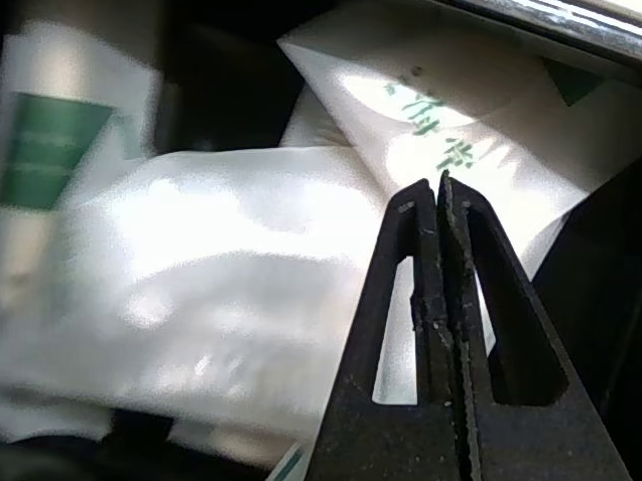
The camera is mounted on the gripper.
Not the pixel distance, the real one: how far is point (453, 106) from point (218, 356)? (Unit: inches)
Answer: 3.2 in
What's the depth to point (638, 253)? (Unit: inches)
Answer: 6.4 in
What's the camera depth reading for point (448, 78)? (Unit: inches)
Answer: 5.9 in
How far back from the lens is point (318, 171)? (Unit: inches)
Answer: 6.3 in
Guess how far point (558, 269) is from the lens. (Unit: inches)
Answer: 6.7 in
